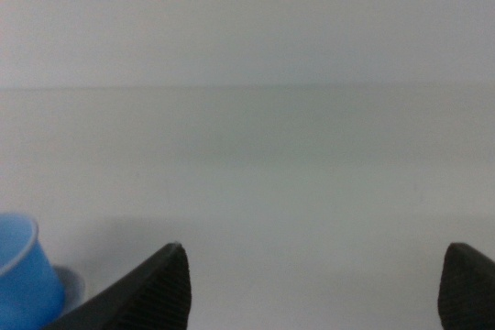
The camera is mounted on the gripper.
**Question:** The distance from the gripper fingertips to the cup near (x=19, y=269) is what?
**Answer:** 24.2 cm

